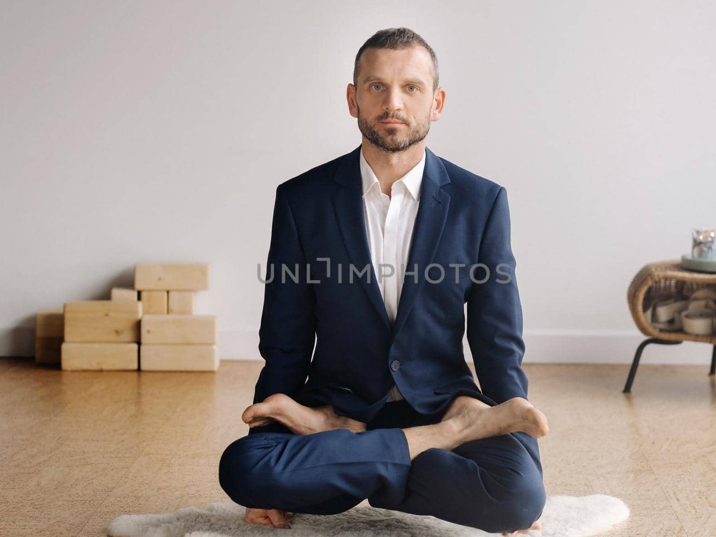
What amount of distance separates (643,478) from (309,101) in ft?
7.42

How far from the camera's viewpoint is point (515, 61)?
161 inches

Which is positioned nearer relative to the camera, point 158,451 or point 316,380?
point 316,380

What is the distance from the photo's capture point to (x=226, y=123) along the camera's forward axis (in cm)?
415

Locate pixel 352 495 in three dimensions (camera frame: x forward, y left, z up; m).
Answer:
(1.89, 0.01, -0.46)

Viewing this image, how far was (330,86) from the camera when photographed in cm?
413

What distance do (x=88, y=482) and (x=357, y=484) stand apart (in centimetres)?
98

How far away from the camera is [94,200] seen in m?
4.20

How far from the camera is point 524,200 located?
414 cm

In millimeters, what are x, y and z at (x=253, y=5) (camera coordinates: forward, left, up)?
(4098, 456, 1147)

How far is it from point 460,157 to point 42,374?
2.00 meters

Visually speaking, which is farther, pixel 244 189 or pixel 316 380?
pixel 244 189

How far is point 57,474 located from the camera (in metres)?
2.59

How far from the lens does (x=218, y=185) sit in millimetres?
4175

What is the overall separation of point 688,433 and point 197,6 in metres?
2.67

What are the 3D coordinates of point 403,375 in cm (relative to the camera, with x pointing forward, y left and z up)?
(208, -10, -24)

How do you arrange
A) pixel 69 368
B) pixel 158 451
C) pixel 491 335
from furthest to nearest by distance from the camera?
1. pixel 69 368
2. pixel 158 451
3. pixel 491 335

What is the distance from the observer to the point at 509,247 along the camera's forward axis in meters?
2.11

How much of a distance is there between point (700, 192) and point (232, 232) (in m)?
2.08

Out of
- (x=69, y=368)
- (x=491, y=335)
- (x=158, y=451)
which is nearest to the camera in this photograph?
(x=491, y=335)

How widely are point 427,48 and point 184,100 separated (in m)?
2.29

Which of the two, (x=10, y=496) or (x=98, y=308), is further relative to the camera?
(x=98, y=308)

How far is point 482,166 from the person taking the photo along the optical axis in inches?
163
